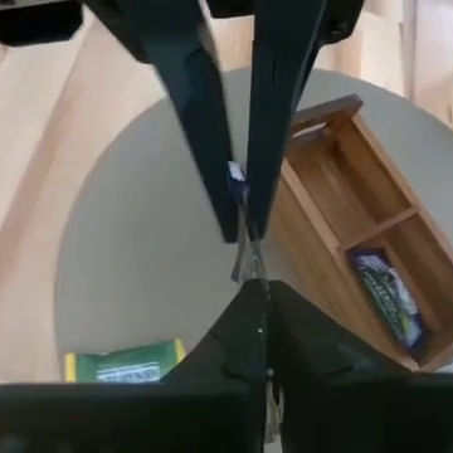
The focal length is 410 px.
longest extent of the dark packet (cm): 6
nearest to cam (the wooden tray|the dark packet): dark packet
